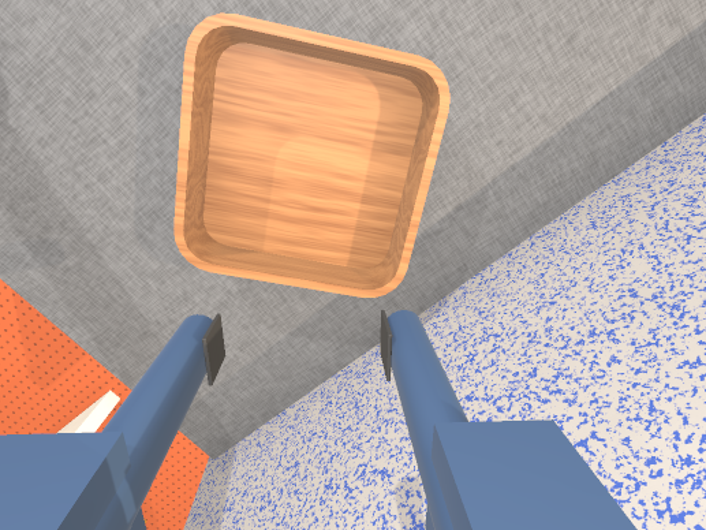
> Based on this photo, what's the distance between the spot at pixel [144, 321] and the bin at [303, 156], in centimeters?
They're about 23.6 centimeters apart.
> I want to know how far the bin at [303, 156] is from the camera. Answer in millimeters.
The bin at [303, 156] sits about 361 millimeters away.
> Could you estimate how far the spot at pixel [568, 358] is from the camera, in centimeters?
About 25.9 centimeters.
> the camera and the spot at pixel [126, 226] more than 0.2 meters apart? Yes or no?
Yes.
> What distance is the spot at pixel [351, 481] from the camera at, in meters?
About 0.295 meters.
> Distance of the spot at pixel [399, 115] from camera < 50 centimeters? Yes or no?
Yes.
